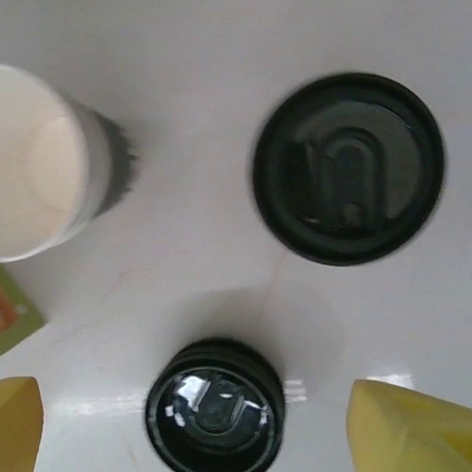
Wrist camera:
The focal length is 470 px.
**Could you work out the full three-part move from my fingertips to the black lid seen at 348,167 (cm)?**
6.7 cm to the right; 0.7 cm up; 12.8 cm forward

